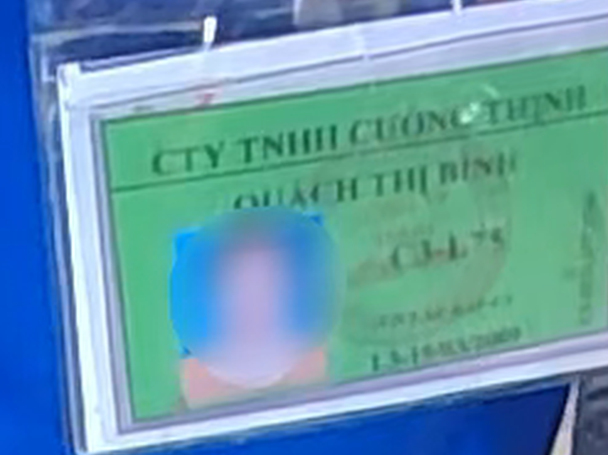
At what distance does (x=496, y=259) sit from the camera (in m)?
0.249

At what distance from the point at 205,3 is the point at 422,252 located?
0.181 ft

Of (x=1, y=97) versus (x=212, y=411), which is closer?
(x=1, y=97)

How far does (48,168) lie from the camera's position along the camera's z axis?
220mm

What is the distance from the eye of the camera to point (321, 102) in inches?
9.02

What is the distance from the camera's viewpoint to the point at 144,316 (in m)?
0.233

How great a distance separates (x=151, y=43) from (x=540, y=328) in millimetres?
85

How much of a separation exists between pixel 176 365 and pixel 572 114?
0.074 meters

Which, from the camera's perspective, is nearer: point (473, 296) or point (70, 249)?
point (70, 249)

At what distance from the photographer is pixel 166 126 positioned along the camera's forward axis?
22.2 centimetres

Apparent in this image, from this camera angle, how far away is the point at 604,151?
9.78 inches

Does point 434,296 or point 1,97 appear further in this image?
point 434,296

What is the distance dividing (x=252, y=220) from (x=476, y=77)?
4.1cm

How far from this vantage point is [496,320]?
25.4cm

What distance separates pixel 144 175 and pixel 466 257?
0.183ft

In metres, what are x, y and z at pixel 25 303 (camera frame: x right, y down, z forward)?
(-0.042, 0.011, 0.230)

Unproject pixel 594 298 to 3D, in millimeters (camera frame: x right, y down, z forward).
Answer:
(49, 12, 259)

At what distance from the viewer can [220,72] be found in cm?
22.3

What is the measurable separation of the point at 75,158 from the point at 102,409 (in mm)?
42

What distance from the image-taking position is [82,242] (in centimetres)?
22.7

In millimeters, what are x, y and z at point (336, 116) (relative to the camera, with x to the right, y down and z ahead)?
(5, -17, 230)
